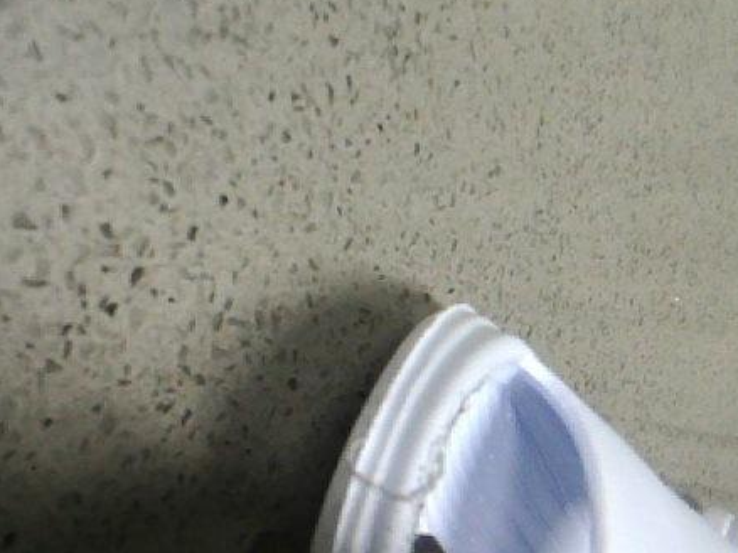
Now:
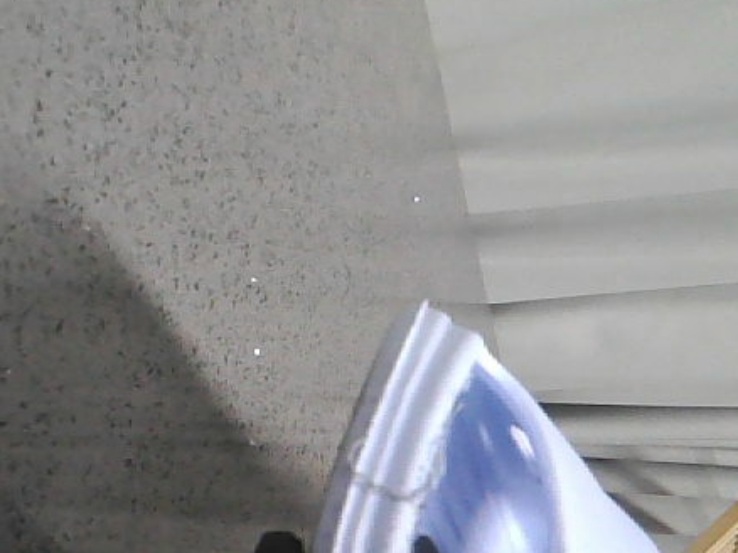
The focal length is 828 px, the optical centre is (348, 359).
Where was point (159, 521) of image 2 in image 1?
hidden
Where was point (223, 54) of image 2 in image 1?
[684, 66]
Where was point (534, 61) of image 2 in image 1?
out of view
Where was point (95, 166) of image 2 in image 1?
[574, 178]
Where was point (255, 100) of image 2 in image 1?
[703, 112]
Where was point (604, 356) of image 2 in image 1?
out of view
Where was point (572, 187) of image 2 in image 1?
out of view
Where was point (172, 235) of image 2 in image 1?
[621, 248]
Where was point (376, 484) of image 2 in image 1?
moved
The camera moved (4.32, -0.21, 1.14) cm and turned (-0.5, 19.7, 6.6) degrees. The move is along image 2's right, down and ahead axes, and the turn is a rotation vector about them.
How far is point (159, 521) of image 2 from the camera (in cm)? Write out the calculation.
Same point in image 1: hidden, so can't triangulate
Estimated depth: about 25.4 cm
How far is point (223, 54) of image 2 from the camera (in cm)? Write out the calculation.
Same point in image 1: (684, 66)
Lens distortion: small
Without the rotation = (684, 66) rotated by (0.5, -19.7, -6.6) degrees = (350, 59)
Parallax in x = 350 - 223 = 127 px
Pixels from centre = 350 - 348 = 2 px
Depth = (focal length * move right - pixels from centre * move ahead) / parallax = (828 * 4.32 - 2 * 1.14) / 127 = (3576.96 - 2.28) / 127 = 3574.68 / 127 = 28.1 cm
